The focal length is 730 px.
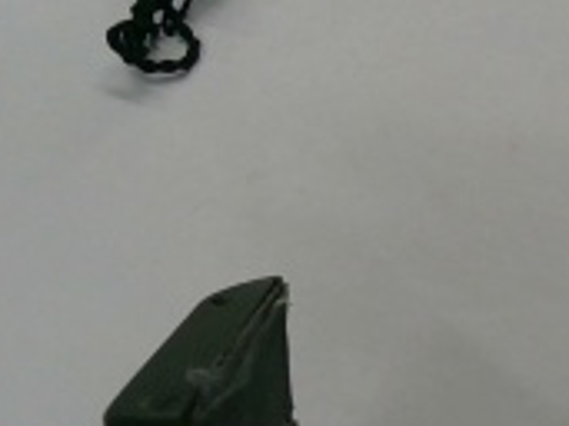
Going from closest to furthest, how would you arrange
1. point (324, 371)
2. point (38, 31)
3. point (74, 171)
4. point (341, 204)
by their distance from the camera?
point (324, 371)
point (341, 204)
point (74, 171)
point (38, 31)

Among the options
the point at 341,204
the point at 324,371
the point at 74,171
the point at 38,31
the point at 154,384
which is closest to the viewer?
the point at 154,384

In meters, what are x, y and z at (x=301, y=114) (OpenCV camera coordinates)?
(0.005, -0.022, 0.169)

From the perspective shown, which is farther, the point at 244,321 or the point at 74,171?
the point at 74,171

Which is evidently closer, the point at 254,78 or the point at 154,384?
the point at 154,384

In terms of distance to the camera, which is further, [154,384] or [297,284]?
[297,284]

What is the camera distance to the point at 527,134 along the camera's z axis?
5.96 inches

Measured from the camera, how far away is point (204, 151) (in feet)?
0.55

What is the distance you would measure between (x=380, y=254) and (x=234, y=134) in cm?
4.7

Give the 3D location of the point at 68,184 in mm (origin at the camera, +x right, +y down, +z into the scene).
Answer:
(-45, -5, 171)

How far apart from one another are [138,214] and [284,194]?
31mm

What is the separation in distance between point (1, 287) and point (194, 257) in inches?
1.52

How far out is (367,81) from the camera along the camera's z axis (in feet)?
0.56

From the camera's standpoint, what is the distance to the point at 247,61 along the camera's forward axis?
18.3 cm

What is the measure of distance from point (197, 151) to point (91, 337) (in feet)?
0.15

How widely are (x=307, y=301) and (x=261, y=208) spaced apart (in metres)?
0.03

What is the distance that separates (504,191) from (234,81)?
7.1 centimetres

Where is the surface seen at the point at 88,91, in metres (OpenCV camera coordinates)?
(-0.044, -0.028, 0.188)

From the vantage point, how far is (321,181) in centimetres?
15.6

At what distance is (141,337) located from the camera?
0.469ft

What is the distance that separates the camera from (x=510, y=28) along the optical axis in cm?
17.2

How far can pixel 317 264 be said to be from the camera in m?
0.14

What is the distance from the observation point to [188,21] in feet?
0.65
